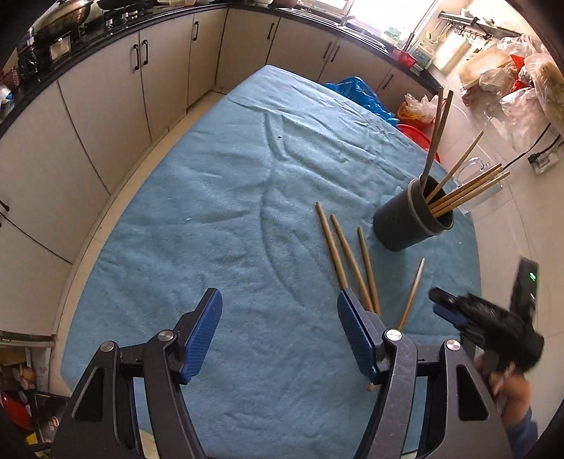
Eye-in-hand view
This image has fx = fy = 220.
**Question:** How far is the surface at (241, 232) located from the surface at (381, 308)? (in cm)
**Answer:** 20.4

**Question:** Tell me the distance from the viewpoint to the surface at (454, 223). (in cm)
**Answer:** 40.0

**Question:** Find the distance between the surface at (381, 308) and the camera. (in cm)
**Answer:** 25.4

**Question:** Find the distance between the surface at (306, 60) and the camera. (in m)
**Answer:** 1.030

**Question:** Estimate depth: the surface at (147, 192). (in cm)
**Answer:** 21.9

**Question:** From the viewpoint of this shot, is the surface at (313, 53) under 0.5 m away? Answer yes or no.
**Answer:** no

